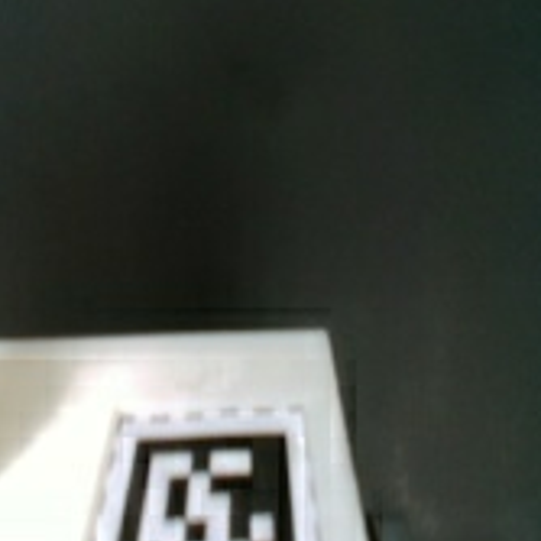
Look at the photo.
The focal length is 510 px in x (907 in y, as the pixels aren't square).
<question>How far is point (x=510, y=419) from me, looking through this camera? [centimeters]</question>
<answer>14.5 cm</answer>
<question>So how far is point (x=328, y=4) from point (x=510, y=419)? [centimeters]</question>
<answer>8.3 cm</answer>
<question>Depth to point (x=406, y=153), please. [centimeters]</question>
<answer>12.7 cm</answer>
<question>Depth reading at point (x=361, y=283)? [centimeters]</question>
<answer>13.4 cm</answer>
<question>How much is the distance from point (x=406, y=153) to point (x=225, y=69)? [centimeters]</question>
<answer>4.6 cm</answer>
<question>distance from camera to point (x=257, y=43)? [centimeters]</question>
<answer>11.9 cm</answer>
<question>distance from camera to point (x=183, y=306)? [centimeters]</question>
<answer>13.2 cm</answer>
